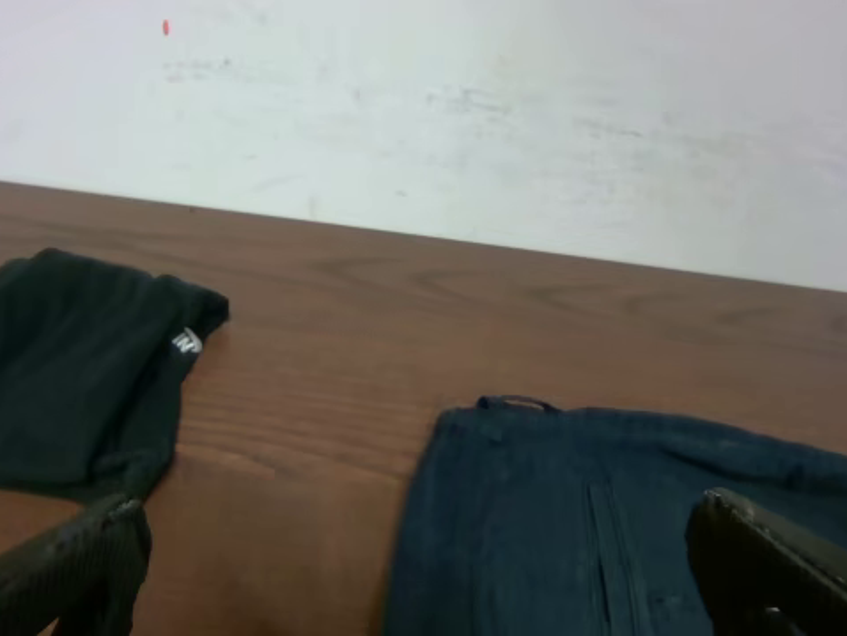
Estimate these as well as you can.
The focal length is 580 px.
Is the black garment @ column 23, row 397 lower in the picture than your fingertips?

no

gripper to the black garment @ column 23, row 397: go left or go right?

left

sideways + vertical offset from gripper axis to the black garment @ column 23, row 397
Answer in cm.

left by 21.0, down by 9.7

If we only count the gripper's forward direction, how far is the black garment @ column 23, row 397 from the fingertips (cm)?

18.0

